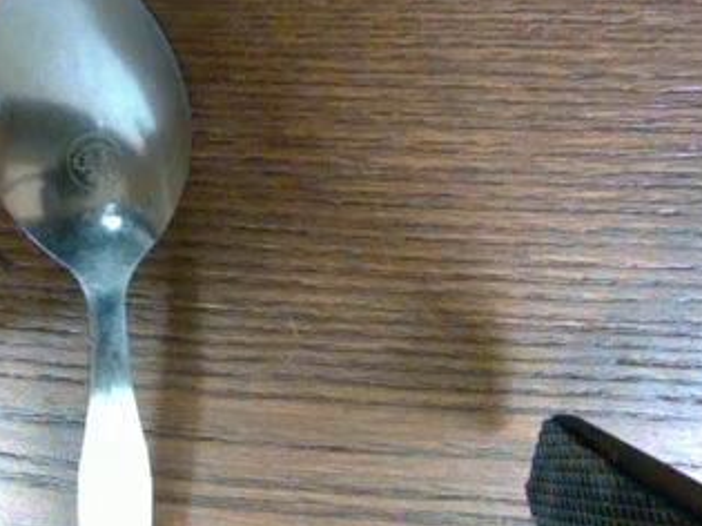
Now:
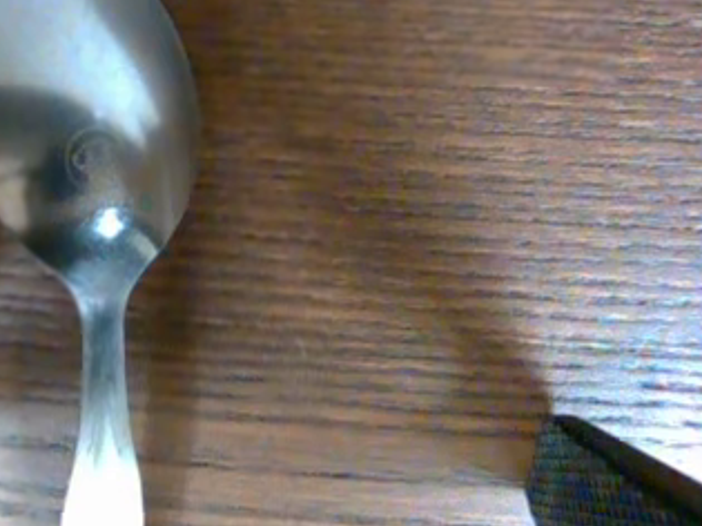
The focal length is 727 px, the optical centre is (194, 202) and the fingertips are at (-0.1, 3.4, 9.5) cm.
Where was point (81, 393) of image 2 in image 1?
[90, 372]
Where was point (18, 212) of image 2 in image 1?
[31, 211]
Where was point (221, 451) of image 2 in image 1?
[225, 426]
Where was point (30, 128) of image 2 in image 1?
[39, 136]
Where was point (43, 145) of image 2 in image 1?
[51, 151]
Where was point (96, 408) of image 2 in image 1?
[104, 386]
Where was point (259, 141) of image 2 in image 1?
[248, 141]
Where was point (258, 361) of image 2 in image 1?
[255, 343]
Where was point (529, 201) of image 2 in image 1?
[499, 190]
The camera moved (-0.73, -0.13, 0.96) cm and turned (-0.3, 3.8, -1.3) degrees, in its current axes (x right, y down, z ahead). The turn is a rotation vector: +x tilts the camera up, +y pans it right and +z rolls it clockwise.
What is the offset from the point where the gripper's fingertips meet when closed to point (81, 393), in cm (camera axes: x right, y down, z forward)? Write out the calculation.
Match in image 1: (90, 372)
Lens distortion: small
With the camera's turn undone = (90, 372) rotated by (0.3, -3.8, 1.3) degrees = (37, 367)
Shift in x = 37 - 81 = -44 px
Pixels from centre = 37 - 194 = -157 px
Depth = (focal length * move right - pixels from centre * move ahead) / shift = (727 * (-0.73) - (-157) * 0.96) / (-44) = (-530.71 - (-150.72)) / (-44) = -379.99 / (-44) = 8.6 cm
Right of the camera = (x - centre x) * depth / focal length = (81 - 194) * 8.6 / 727 = -1.3 cm
Down from the camera = (y - centre y) * depth / focal length = (393 - 202) * 8.6 / 727 = 2.3 cm
From the fingertips = (right, down, depth) - fingertips = (-1.3, 2.3, 8.6) - (-0.1, 3.4, 9.5) = (-1.2, -1.1, -0.9) cm
Between the fingers? maybe
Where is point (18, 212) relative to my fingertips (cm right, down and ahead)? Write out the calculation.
Match in image 1: (31, 211)
Lens distortion: small
With the camera's turn undone = (31, 211) rotated by (0.3, -3.8, 1.3) degrees = (-21, 203)
Shift in x = -21 - 18 = -39 px
Pixels from centre = -21 - 194 = -215 px
Depth = (focal length * move right - pixels from centre * move ahead) / shift = (727 * (-0.73) - (-215) * 0.96) / (-39) = (-530.71 - (-206.4)) / (-39) = -324.31 / (-39) = 8.3 cm
Right of the camera = (x - centre x) * depth / focal length = (18 - 194) * 8.3 / 727 = -2.0 cm
Down from the camera = (y - centre y) * depth / focal length = (212 - 202) * 8.3 / 727 = 0.1 cm
From the fingertips = (right, down, depth) - fingertips = (-2.0, 0.1, 8.3) - (-0.1, 3.4, 9.5) = (-1.9, -3.3, -1.2) cm
Between the fingers? no
